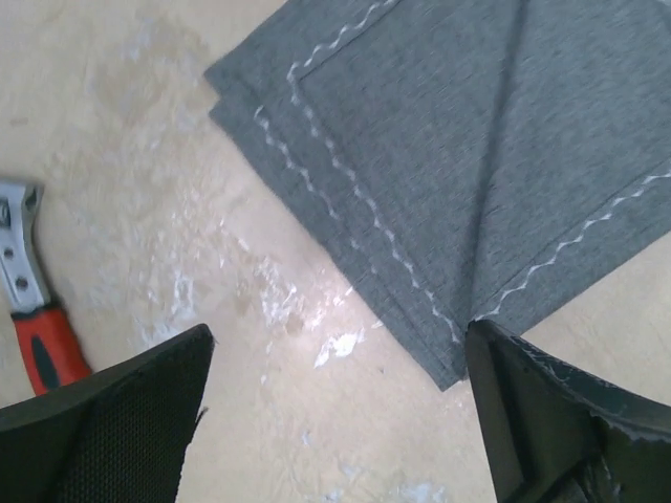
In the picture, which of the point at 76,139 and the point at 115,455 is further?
the point at 76,139

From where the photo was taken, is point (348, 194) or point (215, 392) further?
point (215, 392)

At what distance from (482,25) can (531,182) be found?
0.098m

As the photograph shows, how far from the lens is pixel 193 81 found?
0.287 m

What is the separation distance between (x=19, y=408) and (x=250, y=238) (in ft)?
0.709

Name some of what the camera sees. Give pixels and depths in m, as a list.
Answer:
- red-handled metal wrench [6, 261]: 0.307 m
- napkin [505, 136]: 0.265 m

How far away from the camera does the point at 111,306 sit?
31.5cm

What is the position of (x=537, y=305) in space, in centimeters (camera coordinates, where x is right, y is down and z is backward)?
(13.0, 3.5, -27.9)

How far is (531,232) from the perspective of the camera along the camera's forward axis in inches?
10.65

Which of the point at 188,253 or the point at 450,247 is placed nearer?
the point at 450,247

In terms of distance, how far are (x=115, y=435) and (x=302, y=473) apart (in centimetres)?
25.8

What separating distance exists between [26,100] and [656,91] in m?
0.386

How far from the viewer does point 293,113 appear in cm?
28.3

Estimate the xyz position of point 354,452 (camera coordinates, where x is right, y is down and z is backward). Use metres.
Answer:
(0.014, 0.140, -0.311)

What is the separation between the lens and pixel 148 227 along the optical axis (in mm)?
304

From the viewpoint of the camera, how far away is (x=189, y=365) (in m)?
0.126

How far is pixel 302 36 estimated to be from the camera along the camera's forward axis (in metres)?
0.276

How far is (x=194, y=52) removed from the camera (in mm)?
285
